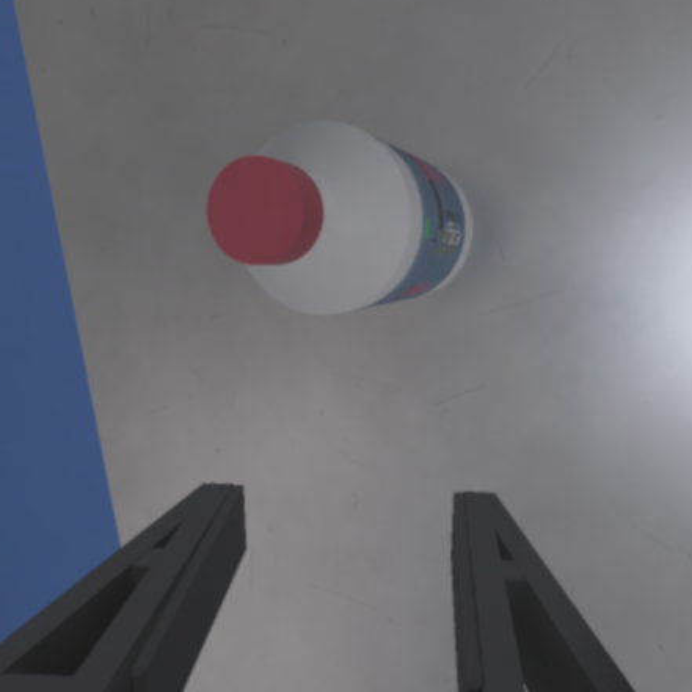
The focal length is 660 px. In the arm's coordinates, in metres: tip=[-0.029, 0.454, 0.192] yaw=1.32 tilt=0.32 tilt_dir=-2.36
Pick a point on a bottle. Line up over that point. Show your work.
Bottle: at (339, 220)
Spot straight below the gripper: (531, 341)
Gap right in the image ≈ -0.044 m
Gap up in the image ≈ 0.048 m
Image right, in the arm's axes = (cos(yaw), sin(yaw)) = (cos(1.32), sin(1.32)) = (0.248, 0.969)
Image up, in the arm's axes = (-sin(yaw), cos(yaw)) = (-0.969, 0.248)
Move = gap right × image right + gap up × image up = -0.044 × (0.248, 0.969) + 0.048 × (-0.969, 0.248) = (-0.057, -0.031) m
Goal = tip + move = (-0.029, 0.454) + (-0.057, -0.031) = (-0.086, 0.423) m
Distance to move = √((-0.057)² + (-0.031)²) = 0.065 m
Already lined up (within 0.02 m)? 0.065 ≥ 0.02, so no
